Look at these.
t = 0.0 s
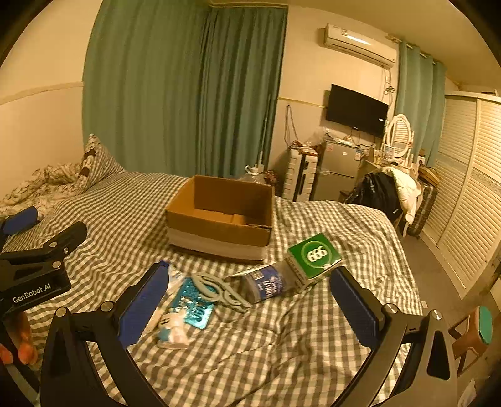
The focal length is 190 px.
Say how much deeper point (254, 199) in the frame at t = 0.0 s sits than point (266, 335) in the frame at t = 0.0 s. 253 mm
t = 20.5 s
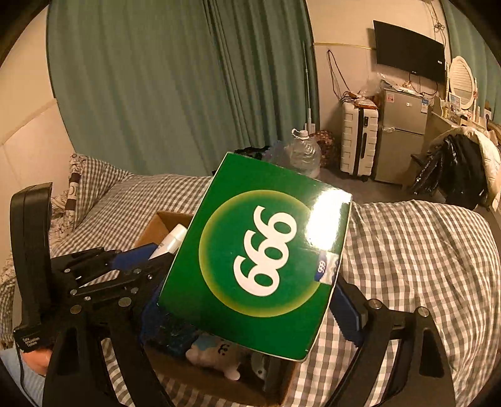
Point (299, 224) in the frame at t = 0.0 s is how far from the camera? 561 mm
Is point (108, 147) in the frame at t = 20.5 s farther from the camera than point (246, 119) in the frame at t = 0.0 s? No
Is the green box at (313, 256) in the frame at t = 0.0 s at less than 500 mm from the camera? Yes
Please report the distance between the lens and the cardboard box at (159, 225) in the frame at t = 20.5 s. 266 mm
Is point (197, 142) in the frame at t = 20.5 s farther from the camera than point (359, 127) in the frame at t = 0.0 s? No
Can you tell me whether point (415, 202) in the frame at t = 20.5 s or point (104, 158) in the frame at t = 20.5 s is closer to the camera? Point (415, 202) in the frame at t = 20.5 s
